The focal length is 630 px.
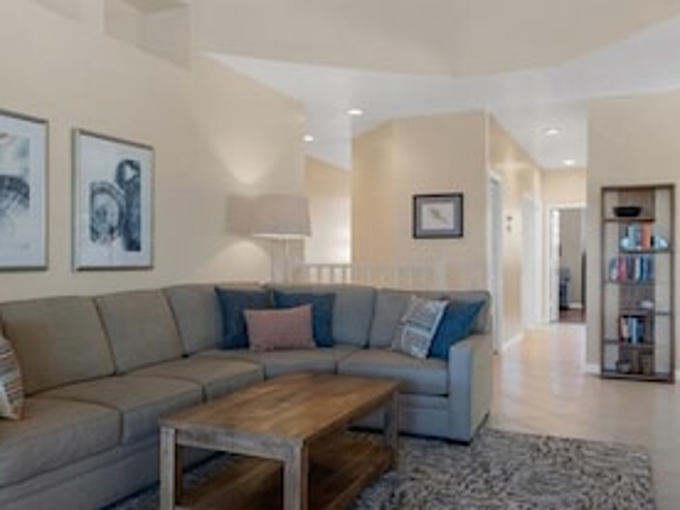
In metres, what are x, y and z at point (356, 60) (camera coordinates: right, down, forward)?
(0.12, -1.59, 5.25)

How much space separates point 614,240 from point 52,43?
5.23 metres

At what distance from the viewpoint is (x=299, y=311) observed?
4.41 meters

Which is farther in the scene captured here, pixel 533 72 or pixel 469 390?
pixel 533 72

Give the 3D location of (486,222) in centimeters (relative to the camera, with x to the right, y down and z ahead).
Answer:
(149, -32, 660)

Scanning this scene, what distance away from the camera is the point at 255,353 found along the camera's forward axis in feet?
13.7

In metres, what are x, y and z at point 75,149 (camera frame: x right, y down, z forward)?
(-1.59, -0.63, 3.72)

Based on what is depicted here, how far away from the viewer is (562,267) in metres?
13.4

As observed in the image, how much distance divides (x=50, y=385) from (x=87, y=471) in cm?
69

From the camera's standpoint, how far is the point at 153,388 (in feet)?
9.97

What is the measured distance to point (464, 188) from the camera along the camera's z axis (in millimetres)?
6644

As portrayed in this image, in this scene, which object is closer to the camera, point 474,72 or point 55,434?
point 55,434

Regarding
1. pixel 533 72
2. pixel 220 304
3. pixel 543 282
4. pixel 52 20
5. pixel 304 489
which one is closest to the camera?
pixel 304 489

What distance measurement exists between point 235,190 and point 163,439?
10.6 ft

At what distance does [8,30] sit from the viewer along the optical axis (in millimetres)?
3287

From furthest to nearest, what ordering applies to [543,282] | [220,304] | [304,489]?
1. [543,282]
2. [220,304]
3. [304,489]

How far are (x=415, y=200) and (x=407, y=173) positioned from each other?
0.31 meters

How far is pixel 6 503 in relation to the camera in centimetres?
217

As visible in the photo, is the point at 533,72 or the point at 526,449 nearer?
the point at 526,449

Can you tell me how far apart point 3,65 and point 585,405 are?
4.46m

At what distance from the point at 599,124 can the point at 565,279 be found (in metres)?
7.32

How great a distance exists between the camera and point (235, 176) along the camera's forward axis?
17.5 feet

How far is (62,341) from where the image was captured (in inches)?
125
